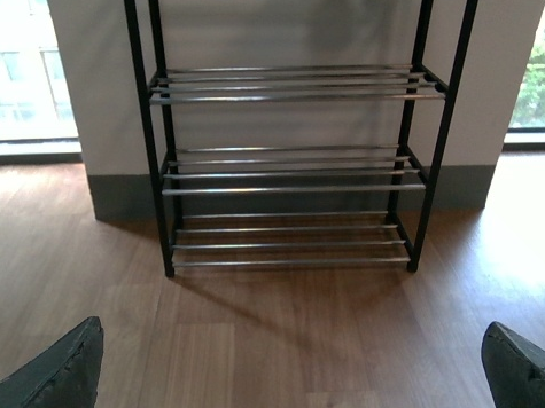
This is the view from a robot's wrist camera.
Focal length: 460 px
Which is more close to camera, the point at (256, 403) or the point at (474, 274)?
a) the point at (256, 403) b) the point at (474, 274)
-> a
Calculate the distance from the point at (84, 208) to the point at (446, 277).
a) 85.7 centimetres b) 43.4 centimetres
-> a
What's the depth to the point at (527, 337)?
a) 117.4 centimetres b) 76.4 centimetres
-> b
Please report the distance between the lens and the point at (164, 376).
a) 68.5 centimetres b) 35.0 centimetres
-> a
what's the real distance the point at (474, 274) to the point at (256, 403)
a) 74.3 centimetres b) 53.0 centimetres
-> b
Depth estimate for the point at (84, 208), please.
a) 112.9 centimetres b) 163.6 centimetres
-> a
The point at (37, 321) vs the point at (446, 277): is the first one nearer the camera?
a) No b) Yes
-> b
